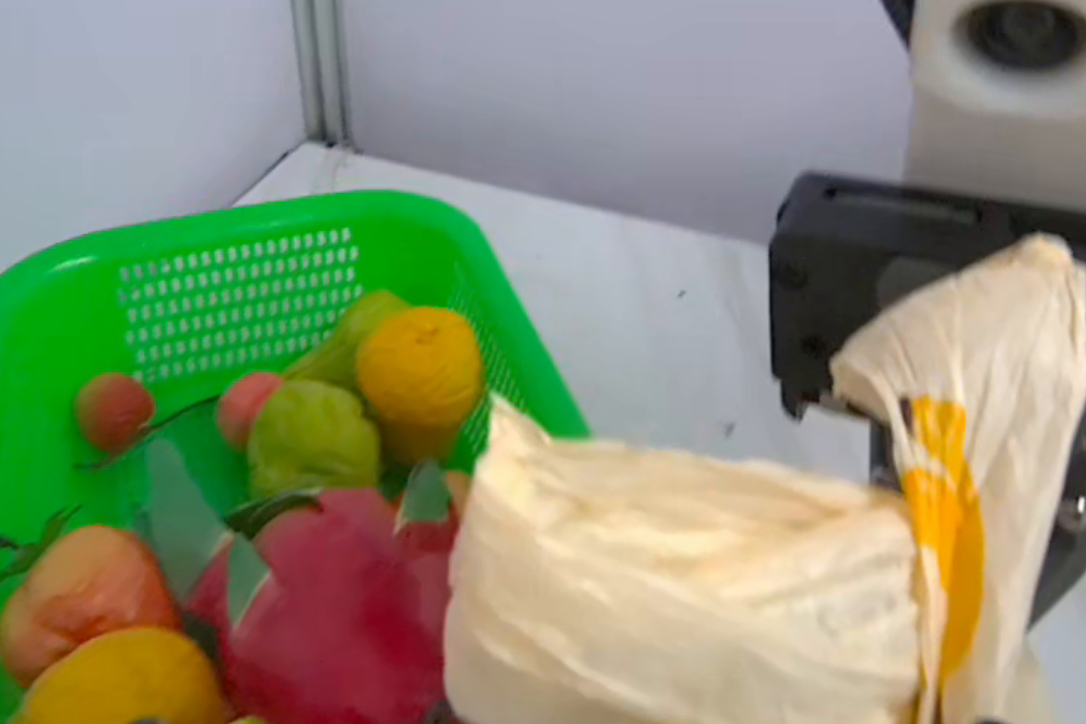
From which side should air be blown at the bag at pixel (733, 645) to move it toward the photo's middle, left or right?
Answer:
right
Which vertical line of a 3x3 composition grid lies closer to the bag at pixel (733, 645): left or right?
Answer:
right
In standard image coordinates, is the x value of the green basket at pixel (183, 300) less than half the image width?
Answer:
yes
